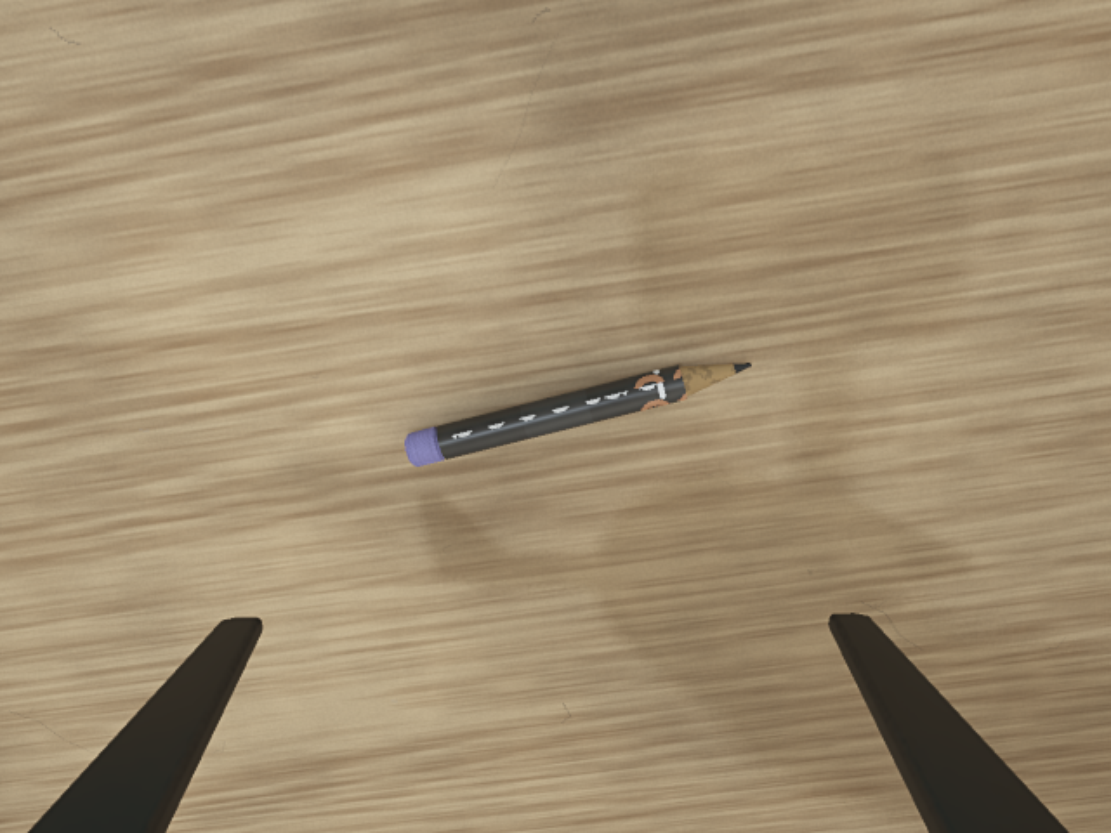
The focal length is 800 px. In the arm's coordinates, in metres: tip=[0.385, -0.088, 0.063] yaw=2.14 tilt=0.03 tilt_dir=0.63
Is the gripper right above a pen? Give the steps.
Pen: at (563, 412)
Spot straight below the gripper: (545, 430)
Gap right in the image ≈ 0.005 m
Gap up in the image ≈ 0.005 m
Image right, in the arm's axes = (cos(yaw), sin(yaw)) = (cos(2.14), sin(2.14)) = (-0.539, 0.842)
Image up, in the arm's axes = (-sin(yaw), cos(yaw)) = (-0.842, -0.539)
Move = gap right * image right + gap up * image up = 0.005 * (-0.539, 0.842) + 0.005 * (-0.842, -0.539) = (-0.007, 0.002) m
Goal = tip + move = (0.385, -0.088) + (-0.007, 0.002) = (0.378, -0.086) m
Distance to move = sqrt((-0.007)^2 + 0.002^2) = 0.007 m
Lined up (within 0.02 m)? 0.007 < 0.02, so yes
